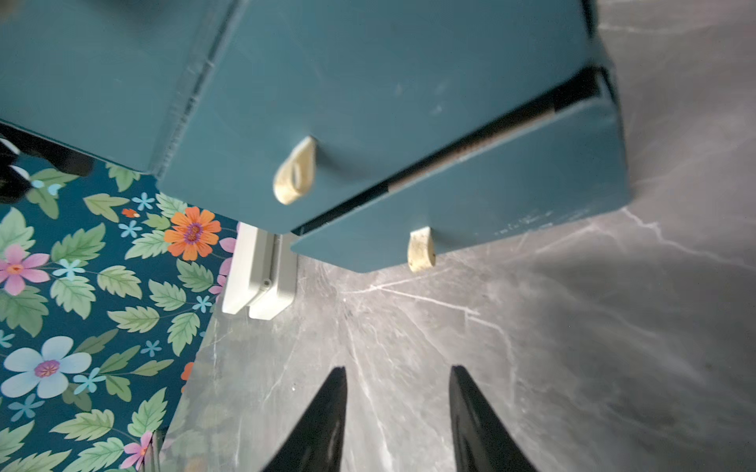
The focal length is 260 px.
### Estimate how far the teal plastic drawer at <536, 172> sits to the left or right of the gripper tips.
Compared with the fingertips, the teal plastic drawer at <536, 172> sits off to the side by 0.057 m to the right.

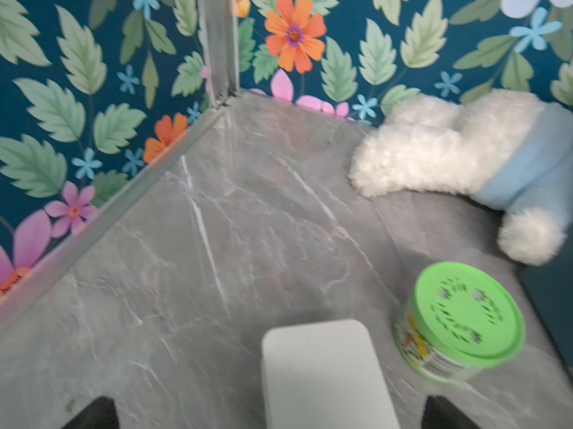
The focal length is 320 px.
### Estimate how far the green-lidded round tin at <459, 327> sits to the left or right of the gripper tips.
Compared with the fingertips, the green-lidded round tin at <459, 327> sits off to the side by 0.119 m to the right.

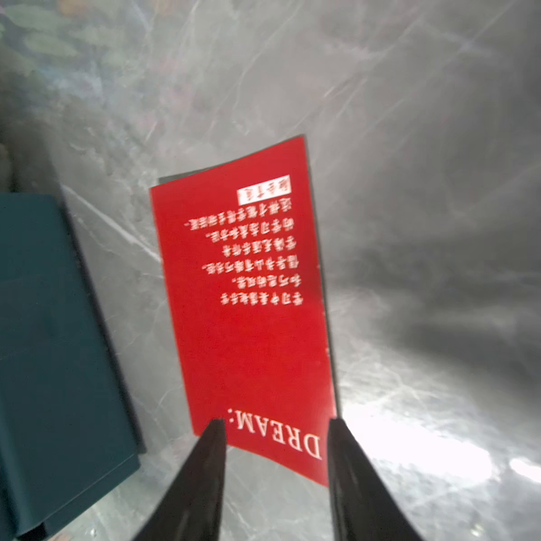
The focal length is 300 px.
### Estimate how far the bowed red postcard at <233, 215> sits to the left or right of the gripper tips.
Compared with the fingertips, the bowed red postcard at <233, 215> sits off to the side by 0.015 m to the left.

